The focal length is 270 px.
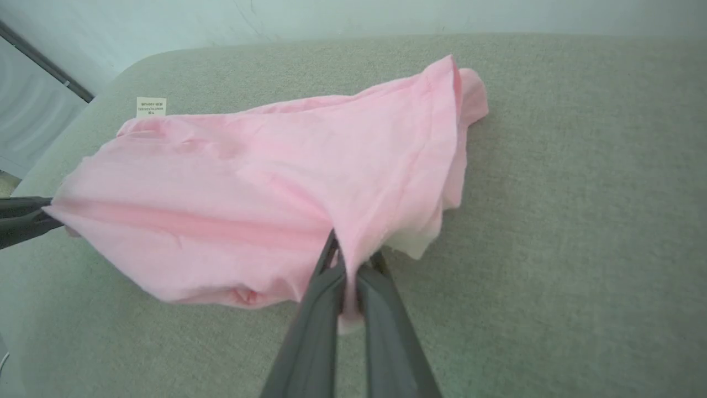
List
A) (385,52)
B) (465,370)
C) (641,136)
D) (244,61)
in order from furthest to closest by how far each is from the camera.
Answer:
(244,61) > (385,52) > (641,136) > (465,370)

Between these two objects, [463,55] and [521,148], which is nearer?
[521,148]

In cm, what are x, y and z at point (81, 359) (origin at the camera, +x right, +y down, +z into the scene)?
(-19.9, 11.9, 18.8)

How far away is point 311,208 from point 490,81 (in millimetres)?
176

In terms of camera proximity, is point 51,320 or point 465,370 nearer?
point 465,370

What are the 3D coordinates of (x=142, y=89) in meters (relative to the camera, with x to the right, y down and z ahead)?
(-0.306, -0.156, 0.389)

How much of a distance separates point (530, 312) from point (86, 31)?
44.02 inches

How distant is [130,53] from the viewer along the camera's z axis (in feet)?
2.390

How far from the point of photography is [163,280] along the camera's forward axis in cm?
14.0

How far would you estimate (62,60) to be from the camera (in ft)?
2.990

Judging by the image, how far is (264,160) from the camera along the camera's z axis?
0.626 feet

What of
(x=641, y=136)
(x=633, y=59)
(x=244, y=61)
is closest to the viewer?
(x=641, y=136)

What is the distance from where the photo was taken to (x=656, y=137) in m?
0.156

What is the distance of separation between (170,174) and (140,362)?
0.124 m

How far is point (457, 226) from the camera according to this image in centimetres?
15.6

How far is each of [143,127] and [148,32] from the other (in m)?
0.598

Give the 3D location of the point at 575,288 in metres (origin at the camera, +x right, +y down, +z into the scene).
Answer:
(0.107, 0.044, 0.126)

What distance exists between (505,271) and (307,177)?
0.115 meters

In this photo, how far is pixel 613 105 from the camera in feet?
0.572

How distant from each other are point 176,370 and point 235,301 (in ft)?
0.230

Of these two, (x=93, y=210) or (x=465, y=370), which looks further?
(x=93, y=210)

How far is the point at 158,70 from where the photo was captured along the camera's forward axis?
421mm

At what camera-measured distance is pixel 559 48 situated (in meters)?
0.220
